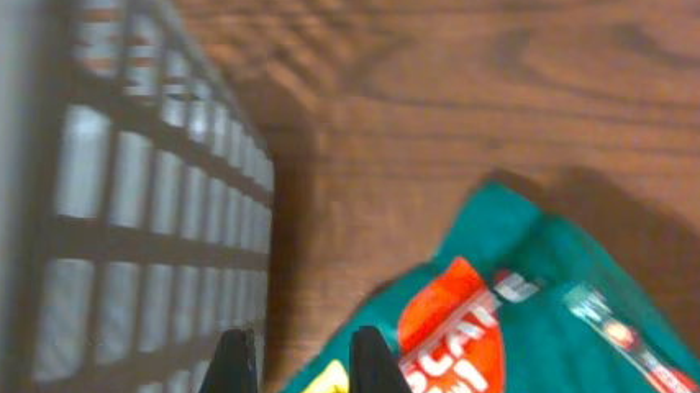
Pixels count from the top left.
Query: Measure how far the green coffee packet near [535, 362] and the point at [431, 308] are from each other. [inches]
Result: 3.1
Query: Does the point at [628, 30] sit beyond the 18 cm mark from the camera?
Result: Yep.
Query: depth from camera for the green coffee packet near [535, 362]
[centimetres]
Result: 24.0
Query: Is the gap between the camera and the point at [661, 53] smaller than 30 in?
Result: Yep.
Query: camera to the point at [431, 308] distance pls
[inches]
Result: 12.2
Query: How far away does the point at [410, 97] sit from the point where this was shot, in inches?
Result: 13.8
